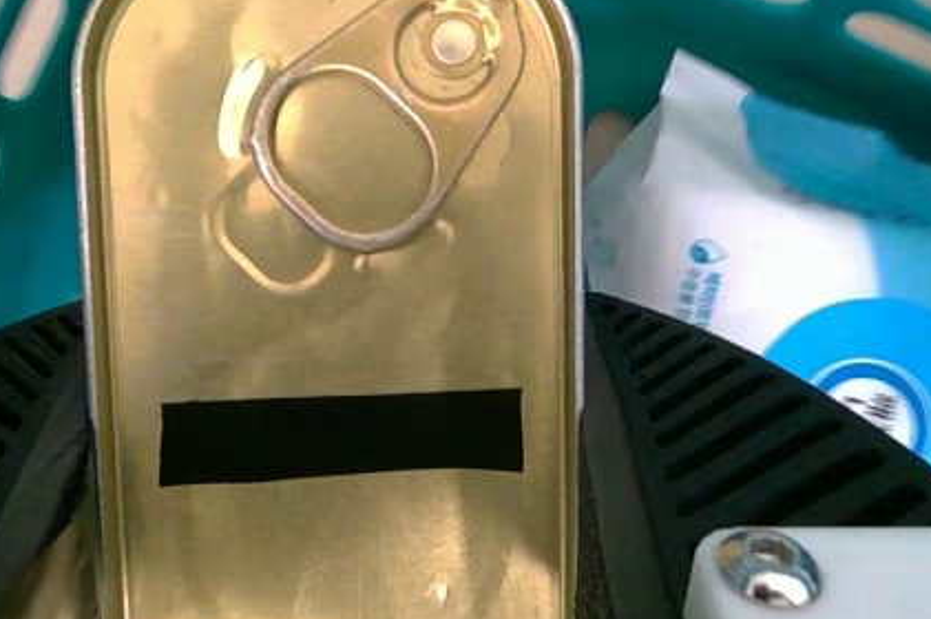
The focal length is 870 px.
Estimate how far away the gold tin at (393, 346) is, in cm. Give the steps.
Physical size ≈ 5.7 cm
Edges: (92, 355), (578, 341)
Size in pixels = √((578 - 92)² + (355 - 341)²) = 486 px
Depth = focal length × physical size / size in pixels = 870 × 5.7 / 486 = 10.2 cm
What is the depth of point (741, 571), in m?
0.066
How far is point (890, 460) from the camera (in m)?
0.083
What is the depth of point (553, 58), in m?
0.102
